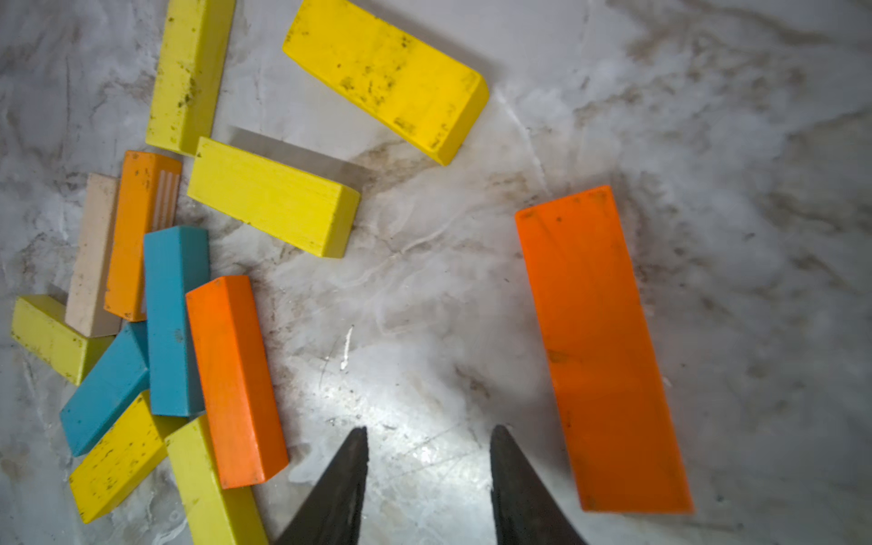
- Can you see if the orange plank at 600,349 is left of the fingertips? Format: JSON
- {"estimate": false}
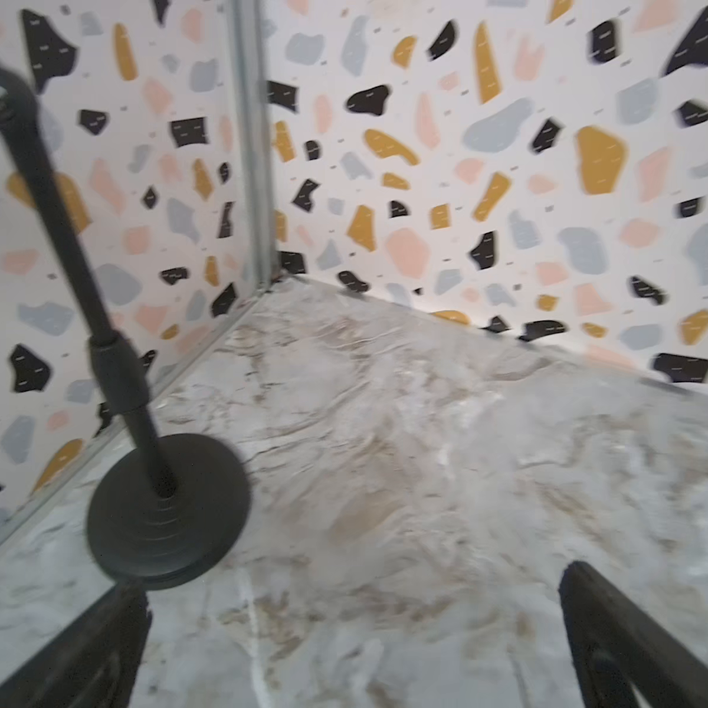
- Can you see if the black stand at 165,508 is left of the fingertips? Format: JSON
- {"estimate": true}
